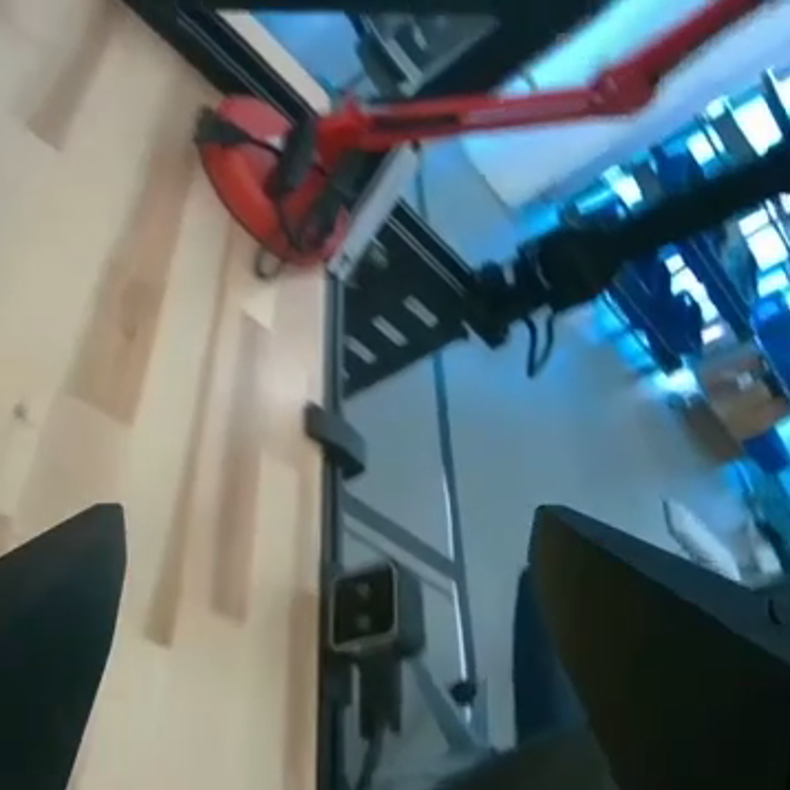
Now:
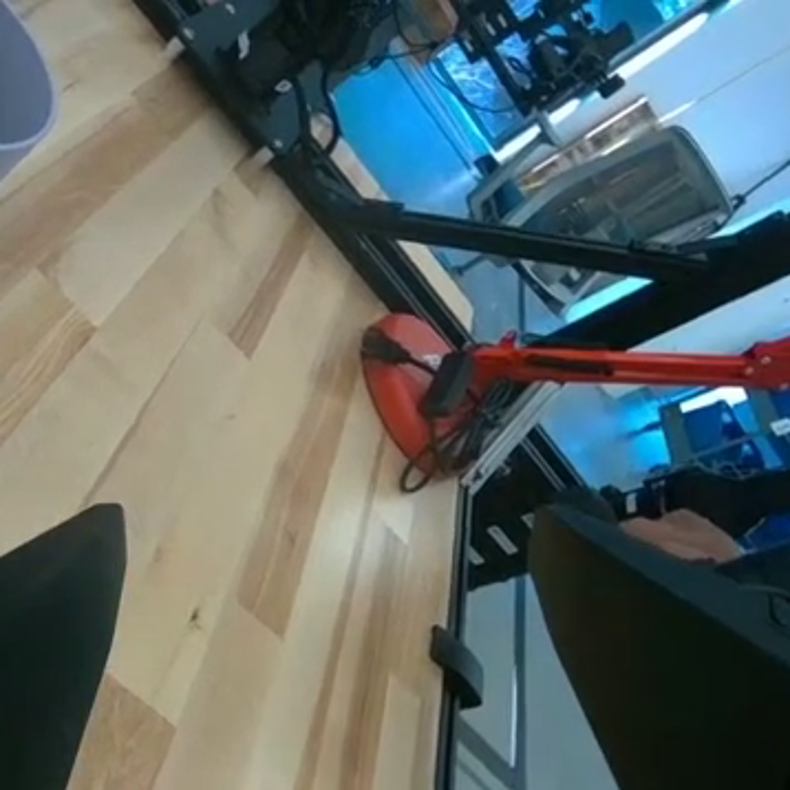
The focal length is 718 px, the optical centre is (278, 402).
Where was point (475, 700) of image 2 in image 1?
[358, 468]
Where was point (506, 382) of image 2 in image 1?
[356, 153]
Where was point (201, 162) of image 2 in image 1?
out of view
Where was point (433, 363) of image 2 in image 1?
[278, 143]
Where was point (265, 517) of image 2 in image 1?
[97, 311]
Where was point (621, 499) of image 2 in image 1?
[499, 273]
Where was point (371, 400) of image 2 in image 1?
[213, 188]
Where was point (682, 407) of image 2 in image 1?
[581, 205]
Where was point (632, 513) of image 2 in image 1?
[511, 285]
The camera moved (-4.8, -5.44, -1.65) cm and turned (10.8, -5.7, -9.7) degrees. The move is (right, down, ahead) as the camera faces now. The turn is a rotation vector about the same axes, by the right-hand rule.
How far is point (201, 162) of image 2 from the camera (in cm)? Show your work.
In image 1: out of view, so can't triangulate
Depth by eye ≈ 52.9 cm
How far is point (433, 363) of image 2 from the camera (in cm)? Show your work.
In image 1: (278, 143)
Lens distortion: small
Without the rotation = (278, 143) rotated by (-10.8, 5.7, 9.7) degrees = (379, 295)
Shift in y = 295 − 363 = -68 px
Pixels from centre = 295 − 402 = -107 px
Depth = (focal length × move down − pixels from centre × move ahead) / shift = (718 × (-5.44) − (-107) × (-1.65)) / (-68) = (-3905.92 − 176.55) / (-68) = -4082.47 / (-68) = 60.0 cm
